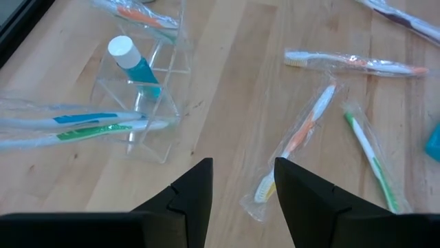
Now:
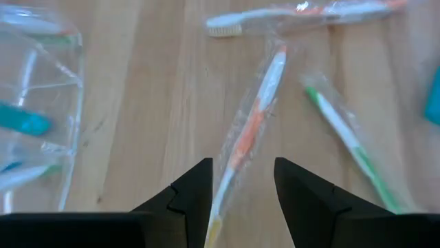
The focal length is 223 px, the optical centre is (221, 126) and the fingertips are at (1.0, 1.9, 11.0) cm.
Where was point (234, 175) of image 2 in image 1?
[288, 157]
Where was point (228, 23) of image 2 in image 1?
[300, 58]
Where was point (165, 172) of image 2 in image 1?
[240, 146]
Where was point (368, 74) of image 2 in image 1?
[391, 113]
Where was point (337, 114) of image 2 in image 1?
[365, 133]
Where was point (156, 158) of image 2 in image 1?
[235, 135]
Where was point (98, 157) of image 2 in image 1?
[195, 125]
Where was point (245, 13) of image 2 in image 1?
[312, 54]
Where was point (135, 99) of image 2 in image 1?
[226, 93]
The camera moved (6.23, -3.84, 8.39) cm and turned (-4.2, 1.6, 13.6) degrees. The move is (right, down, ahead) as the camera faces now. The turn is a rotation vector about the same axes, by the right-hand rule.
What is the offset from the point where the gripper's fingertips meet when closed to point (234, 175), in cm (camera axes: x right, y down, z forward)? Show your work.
Same point in image 1: (288, 157)
Lens distortion: small
Without the rotation = (288, 157) rotated by (4.2, -1.6, -13.6) degrees = (284, 125)
Shift in x = 284 - 234 = 50 px
Pixels from centre = 284 - 221 = 63 px
Depth = (focal length · move right - pixels from centre · move ahead) / shift = (223 · 6.23 - 63 · 8.39) / 50 = (1389.29 - 528.57) / 50 = 860.72 / 50 = 17.2 cm
Right of the camera = (x - centre x) · depth / focal length = (234 - 221) · 17.2 / 223 = 1.0 cm
Down from the camera = (y - centre y) · depth / focal length = (175 - 126) · 17.2 / 223 = 3.8 cm
Offset = (right, down, depth) - fingertips = (1.0, 3.8, 17.2) - (1.0, 1.9, 11.0) = (0.0, 1.9, 6.2) cm
Between the fingers? no
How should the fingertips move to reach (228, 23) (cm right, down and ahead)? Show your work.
Same point in image 1: (300, 58)
Lens distortion: small
Without the rotation = (300, 58) rotated by (4.2, -1.6, -13.6) degrees = (275, 24)
Shift in x = 275 - 228 = 47 px
Pixels from centre = 275 - 221 = 54 px
Depth = (focal length · move right - pixels from centre · move ahead) / shift = (223 · 6.23 - 54 · 8.39) / 47 = (1389.29 - 453.06) / 47 = 936.23 / 47 = 19.9 cm
Right of the camera = (x - centre x) · depth / focal length = (228 - 221) · 19.9 / 223 = 0.6 cm
Down from the camera = (y - centre y) · depth / focal length = (23 - 126) · 19.9 / 223 = -9.2 cm
Offset = (right, down, depth) - fingertips = (0.6, -9.2, 19.9) - (1.0, 1.9, 11.0) = (-0.4, -11.1, 8.9) cm
Between the fingers? no
